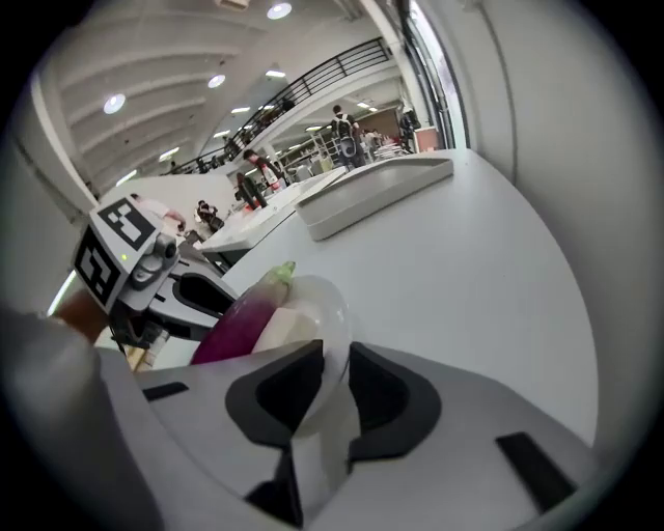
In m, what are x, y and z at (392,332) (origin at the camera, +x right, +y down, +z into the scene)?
(0.048, 0.055, 0.120)

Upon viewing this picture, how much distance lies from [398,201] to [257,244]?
15.83 inches

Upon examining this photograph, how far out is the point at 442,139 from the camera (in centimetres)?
208.5

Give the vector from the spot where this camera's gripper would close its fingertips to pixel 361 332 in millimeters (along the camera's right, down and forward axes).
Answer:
(31, 6, 25)

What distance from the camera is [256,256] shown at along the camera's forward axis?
14.65 inches

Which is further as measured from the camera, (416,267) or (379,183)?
(379,183)

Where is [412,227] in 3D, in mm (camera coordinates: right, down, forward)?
(112, -56, 209)

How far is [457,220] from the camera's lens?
0.183 meters

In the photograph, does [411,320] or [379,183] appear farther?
[379,183]

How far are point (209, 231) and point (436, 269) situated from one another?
493.6 cm

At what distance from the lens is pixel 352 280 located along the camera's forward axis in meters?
0.183

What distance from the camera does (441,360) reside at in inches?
3.50

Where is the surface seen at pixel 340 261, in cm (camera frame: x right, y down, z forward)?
(0.8, -0.6, 21.7)

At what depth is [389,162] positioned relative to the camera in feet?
1.562

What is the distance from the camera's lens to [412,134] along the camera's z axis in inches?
95.75

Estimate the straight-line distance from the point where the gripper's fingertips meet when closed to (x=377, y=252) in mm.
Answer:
134

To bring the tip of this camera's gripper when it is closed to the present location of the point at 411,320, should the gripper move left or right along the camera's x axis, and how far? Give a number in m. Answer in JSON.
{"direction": "right", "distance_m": 0.072}

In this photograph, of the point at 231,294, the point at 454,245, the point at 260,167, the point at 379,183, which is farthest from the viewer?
the point at 260,167

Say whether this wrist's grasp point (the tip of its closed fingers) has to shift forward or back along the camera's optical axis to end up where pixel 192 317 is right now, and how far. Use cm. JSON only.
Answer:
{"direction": "forward", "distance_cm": 2.9}

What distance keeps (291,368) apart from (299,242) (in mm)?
275

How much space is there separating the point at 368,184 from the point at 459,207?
262 mm

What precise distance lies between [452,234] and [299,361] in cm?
21.3

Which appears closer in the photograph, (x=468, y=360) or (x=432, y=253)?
(x=468, y=360)

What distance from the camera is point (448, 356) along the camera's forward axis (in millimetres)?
89

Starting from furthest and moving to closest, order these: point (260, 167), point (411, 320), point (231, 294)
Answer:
point (260, 167), point (231, 294), point (411, 320)

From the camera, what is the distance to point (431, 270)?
0.148m

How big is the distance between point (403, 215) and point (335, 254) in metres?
0.132
